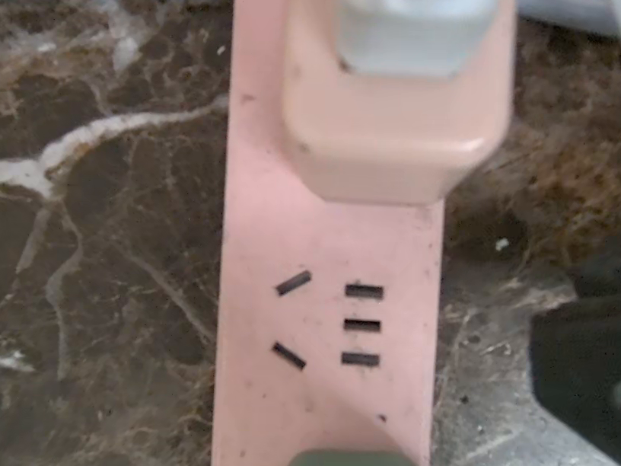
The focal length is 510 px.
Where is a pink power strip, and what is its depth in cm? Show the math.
Location: (331, 271)
Edges: (223, 248), (440, 259)
Apparent span = √((440 − 223)² + (259 − 248)²) = 217 px
Physical span ≈ 4.3 cm
Distance = focal length × physical span / apparent span = 510 × 4.3 / 217 = 10.1 cm
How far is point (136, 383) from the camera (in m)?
0.133
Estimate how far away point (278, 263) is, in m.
0.102
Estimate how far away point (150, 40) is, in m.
0.131
